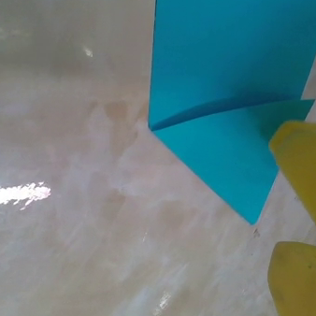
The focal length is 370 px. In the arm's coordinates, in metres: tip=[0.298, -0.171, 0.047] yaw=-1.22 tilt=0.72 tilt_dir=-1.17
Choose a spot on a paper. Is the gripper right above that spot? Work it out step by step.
Paper: at (242, 8)
Going straight down, the gripper lands at: (38, 197)
Error right in the picture: about 0.099 m
Error up in the picture: about 0.051 m
Picture right, in the arm's axes = (cos(yaw), sin(yaw)) = (cos(-1.22), sin(-1.22)) = (0.344, -0.939)
Picture up, in the arm's axes = (-sin(yaw), cos(yaw)) = (0.939, 0.344)
Move = error right * picture right + error up * picture up = 0.099 * (0.344, -0.939) + 0.051 * (0.939, 0.344) = (0.082, -0.075) m
Target = tip + move = (0.298, -0.171) + (0.082, -0.075) = (0.380, -0.246) m
Distance to move = sqrt(0.082^2 + (-0.075)^2) = 0.111 m
Lined up (within 0.02 m)? 0.111 >= 0.02, so no
